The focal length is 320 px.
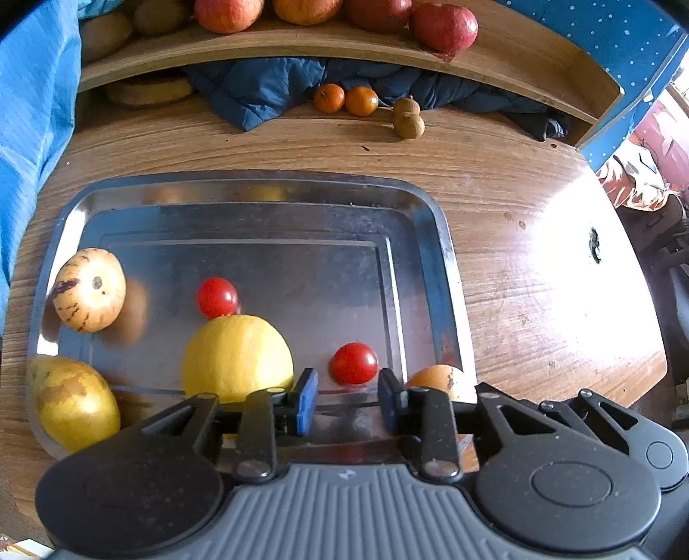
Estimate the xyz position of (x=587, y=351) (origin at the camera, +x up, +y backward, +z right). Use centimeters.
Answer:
(-5.2, -22.9, 22.0)

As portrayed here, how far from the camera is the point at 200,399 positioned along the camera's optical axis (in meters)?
0.088

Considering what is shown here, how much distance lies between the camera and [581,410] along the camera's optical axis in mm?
130

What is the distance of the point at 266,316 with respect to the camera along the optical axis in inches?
7.45

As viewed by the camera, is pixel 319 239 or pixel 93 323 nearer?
pixel 93 323

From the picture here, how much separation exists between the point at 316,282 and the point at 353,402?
7.9 centimetres

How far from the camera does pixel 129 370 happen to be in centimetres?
15.8

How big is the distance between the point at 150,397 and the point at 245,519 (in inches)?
5.94

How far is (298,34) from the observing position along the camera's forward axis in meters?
0.214

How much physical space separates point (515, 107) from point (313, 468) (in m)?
0.433

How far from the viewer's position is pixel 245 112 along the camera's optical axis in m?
0.235

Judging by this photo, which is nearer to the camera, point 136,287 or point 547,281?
point 136,287

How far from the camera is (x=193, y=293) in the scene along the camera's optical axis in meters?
0.184

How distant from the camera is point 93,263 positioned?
0.457ft

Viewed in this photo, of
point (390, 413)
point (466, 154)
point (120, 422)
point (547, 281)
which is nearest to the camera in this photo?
point (390, 413)

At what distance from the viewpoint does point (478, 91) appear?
11.39 inches

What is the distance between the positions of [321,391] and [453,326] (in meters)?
0.093

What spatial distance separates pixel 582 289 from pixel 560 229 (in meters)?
0.067

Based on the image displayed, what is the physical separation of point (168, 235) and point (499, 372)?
25.2cm

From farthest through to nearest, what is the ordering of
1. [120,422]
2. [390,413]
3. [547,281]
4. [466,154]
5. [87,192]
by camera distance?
1. [466,154]
2. [547,281]
3. [87,192]
4. [120,422]
5. [390,413]

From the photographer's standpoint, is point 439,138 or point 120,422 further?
point 439,138

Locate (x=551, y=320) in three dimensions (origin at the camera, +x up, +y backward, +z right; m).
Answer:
(-0.022, -0.232, 0.174)

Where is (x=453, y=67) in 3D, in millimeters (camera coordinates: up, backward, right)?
(225, -244, 105)
